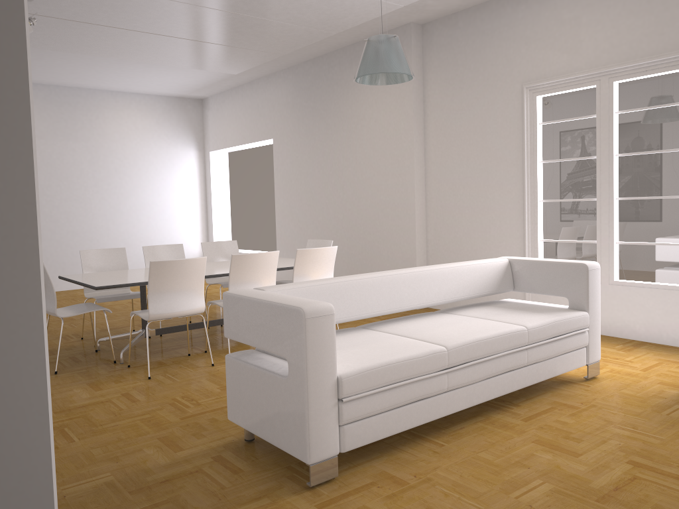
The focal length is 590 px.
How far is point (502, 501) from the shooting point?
2.55m

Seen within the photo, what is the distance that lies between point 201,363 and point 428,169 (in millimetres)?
3732

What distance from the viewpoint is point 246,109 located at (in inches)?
405

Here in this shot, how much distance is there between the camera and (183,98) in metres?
11.4

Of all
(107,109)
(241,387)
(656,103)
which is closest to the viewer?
(241,387)

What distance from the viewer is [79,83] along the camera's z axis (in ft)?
32.3

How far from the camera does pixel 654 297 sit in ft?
17.2

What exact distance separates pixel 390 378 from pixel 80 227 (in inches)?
346

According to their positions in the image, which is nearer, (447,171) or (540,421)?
(540,421)

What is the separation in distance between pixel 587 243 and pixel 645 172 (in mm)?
858

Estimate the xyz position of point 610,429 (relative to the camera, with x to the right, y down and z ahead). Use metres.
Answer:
(1.53, 1.06, 3.32)

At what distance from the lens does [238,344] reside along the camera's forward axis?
5.70 metres

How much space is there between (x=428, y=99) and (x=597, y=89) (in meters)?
2.15

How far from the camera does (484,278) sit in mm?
4411

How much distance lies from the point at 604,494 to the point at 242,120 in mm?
8966

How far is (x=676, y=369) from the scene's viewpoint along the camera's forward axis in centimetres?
443

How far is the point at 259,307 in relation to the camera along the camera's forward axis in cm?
294

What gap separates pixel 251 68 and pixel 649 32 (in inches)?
229

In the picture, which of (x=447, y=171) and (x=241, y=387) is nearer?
(x=241, y=387)

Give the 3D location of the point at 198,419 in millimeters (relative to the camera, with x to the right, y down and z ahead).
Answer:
(-878, 1108, 3665)

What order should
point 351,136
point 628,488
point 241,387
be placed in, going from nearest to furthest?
point 628,488, point 241,387, point 351,136

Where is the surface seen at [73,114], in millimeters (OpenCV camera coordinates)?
(-4585, -2197, 10150)
